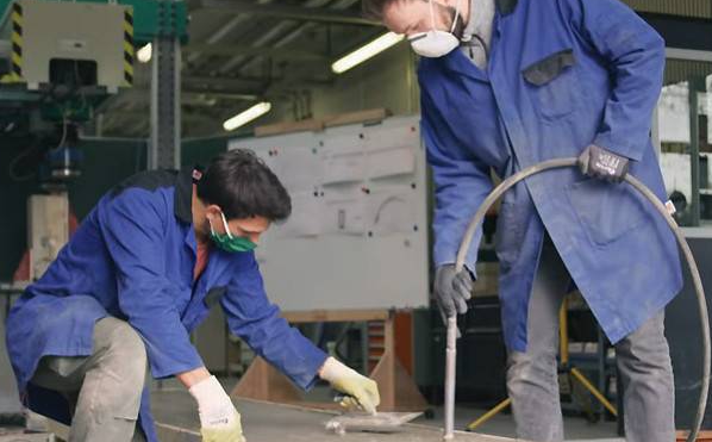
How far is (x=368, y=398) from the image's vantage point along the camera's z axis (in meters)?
3.06

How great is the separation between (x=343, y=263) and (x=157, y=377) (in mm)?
3861

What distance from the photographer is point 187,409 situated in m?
3.71

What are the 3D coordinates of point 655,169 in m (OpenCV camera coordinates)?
(0.72, -0.12, 2.85)

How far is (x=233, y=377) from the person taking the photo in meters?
11.3

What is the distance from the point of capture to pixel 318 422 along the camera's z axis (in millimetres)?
3269

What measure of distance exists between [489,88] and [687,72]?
10.0 feet

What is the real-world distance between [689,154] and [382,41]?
6336mm

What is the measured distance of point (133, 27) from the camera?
682cm

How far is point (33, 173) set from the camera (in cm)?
875

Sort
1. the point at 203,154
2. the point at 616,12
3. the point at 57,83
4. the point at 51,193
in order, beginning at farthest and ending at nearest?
the point at 203,154 > the point at 51,193 > the point at 57,83 > the point at 616,12

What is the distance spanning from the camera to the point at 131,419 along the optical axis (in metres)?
2.67

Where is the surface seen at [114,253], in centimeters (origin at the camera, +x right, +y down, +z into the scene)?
(-57, 8, 274)

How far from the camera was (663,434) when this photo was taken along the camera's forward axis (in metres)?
2.72

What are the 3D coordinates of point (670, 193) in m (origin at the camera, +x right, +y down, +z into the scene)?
(1.48, -0.13, 5.58)

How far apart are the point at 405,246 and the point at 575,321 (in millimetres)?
1728

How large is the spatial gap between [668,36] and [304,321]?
2518 millimetres

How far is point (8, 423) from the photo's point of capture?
6.53 metres

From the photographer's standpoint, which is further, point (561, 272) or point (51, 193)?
point (51, 193)

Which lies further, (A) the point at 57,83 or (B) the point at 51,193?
(B) the point at 51,193

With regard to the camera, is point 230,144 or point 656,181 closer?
point 656,181

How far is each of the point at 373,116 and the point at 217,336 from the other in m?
5.43

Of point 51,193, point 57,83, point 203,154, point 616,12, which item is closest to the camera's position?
point 616,12
